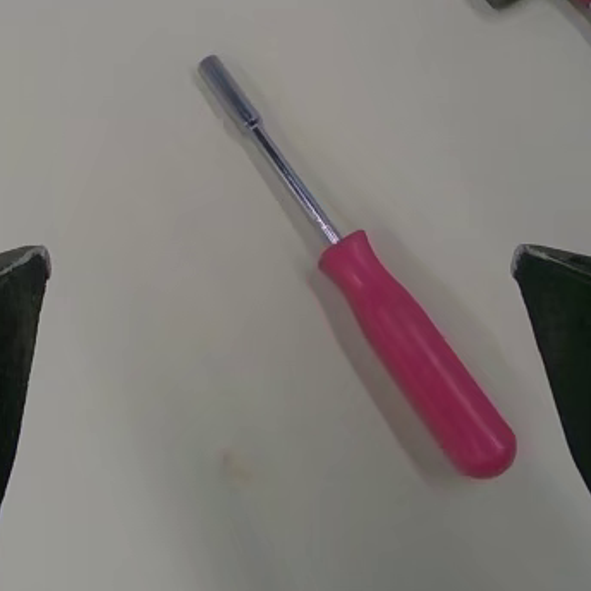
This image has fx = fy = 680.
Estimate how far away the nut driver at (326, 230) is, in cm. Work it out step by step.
Actual size ≈ 17.2 cm
Opposite edges: (203, 59), (499, 472)
Size in the image = sqrt((499 - 203)^2 + (472 - 59)^2) = 508 px
Depth = focal length * actual size / size in the image = 680 * 17.2 / 508 = 23.0 cm
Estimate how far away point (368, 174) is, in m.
0.249
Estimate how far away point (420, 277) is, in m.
0.237
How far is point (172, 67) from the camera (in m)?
0.264
